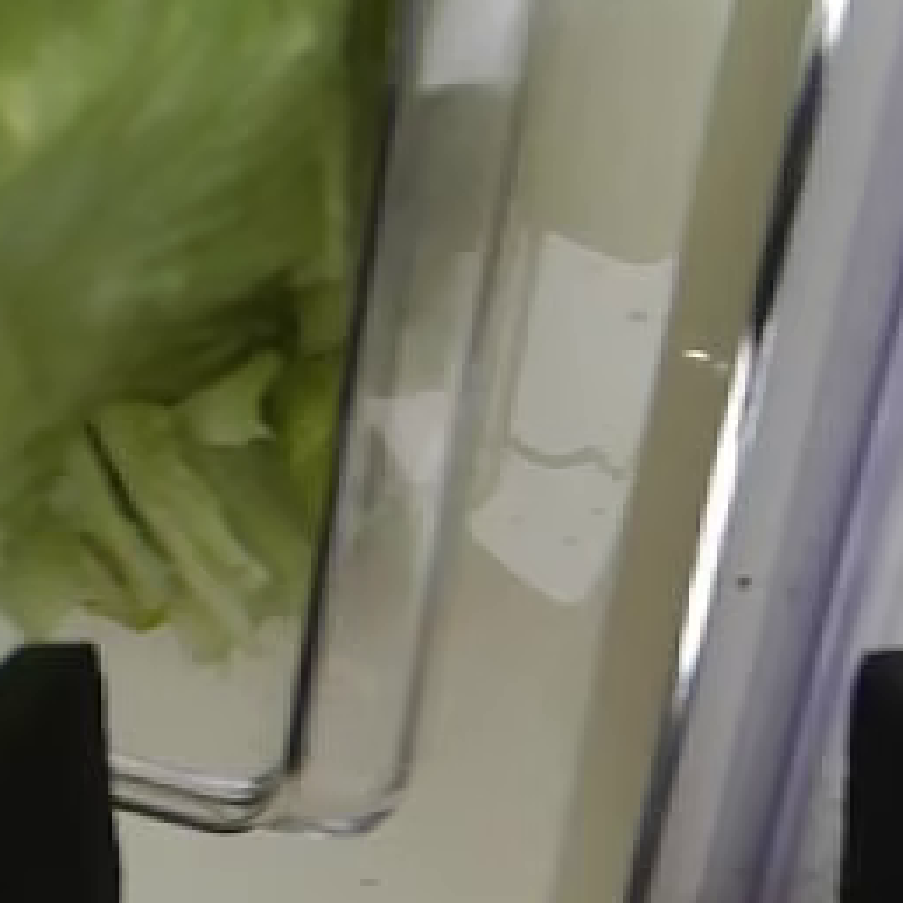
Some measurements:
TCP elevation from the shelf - 10.8 centimetres
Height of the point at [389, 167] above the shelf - 5.1 centimetres
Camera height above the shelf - 21.2 centimetres
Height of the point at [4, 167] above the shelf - 4.8 centimetres
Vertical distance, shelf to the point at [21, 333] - 4.7 centimetres
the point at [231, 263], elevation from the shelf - 4.8 centimetres
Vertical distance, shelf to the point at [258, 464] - 2.8 centimetres
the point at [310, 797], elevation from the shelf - 5.3 centimetres
